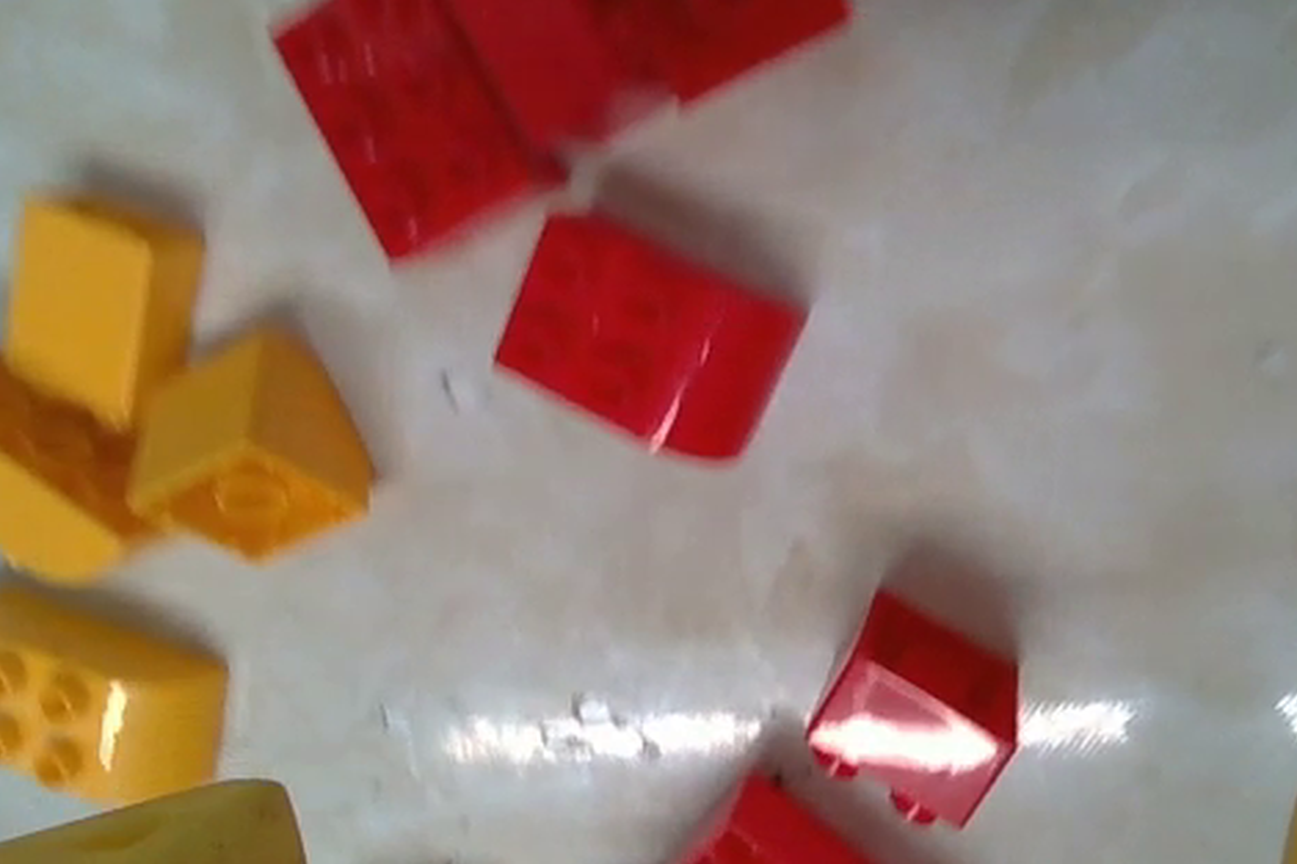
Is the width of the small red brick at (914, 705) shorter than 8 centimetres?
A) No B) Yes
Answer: B)
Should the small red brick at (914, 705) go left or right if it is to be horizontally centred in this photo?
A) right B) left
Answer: B)
